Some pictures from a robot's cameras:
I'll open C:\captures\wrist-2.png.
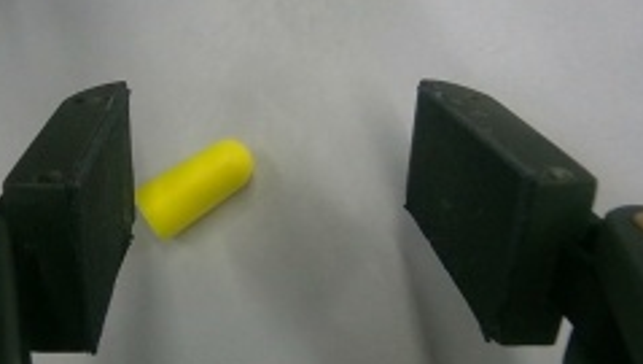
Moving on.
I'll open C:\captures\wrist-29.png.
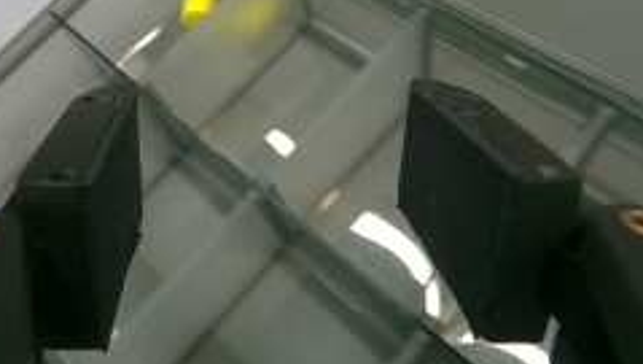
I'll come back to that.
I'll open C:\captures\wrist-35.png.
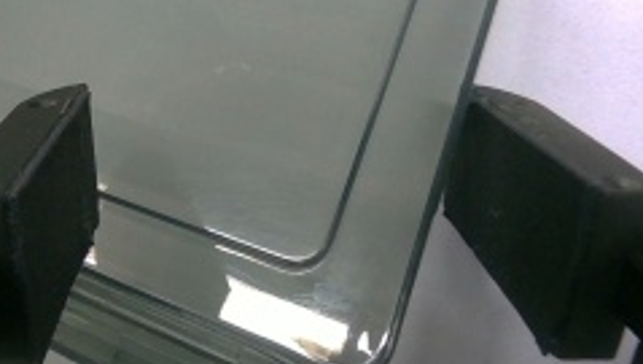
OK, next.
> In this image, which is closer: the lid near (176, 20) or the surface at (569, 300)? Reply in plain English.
In the comparison between the lid near (176, 20) and the surface at (569, 300), the closer to the camera is the surface at (569, 300).
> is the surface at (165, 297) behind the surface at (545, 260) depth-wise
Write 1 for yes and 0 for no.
1
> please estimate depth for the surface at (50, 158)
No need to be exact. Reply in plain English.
From the lens, the surface at (50, 158) is about 71 mm away.
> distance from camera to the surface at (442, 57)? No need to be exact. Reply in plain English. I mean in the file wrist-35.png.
Looking through the camera, the surface at (442, 57) is about 113 mm away.
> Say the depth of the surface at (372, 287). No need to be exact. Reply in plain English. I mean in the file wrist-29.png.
The distance from the camera to the surface at (372, 287) is 162 mm.
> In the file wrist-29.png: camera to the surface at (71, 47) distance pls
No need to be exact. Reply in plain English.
The distance between the camera and the surface at (71, 47) comes out to 186 mm.
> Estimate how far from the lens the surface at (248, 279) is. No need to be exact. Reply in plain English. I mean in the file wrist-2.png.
The surface at (248, 279) has a depth from the camera of 118 mm.
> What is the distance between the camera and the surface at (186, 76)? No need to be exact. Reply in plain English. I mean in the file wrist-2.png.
The depth of the surface at (186, 76) is 134 mm.
